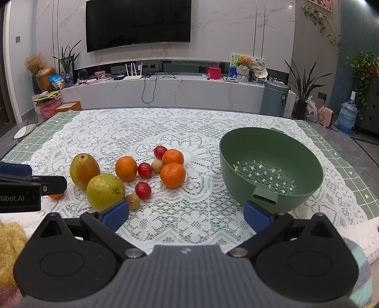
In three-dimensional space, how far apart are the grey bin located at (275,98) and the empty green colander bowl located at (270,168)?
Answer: About 1.39 m
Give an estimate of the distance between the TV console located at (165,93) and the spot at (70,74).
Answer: About 1.37 m
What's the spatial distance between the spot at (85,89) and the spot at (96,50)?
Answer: About 0.49 m
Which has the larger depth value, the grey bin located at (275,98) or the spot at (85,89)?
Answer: The spot at (85,89)
